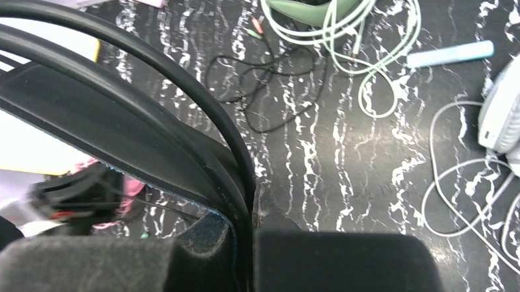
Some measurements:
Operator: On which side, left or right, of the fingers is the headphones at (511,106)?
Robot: right
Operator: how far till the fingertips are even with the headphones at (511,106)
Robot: around 192 millimeters
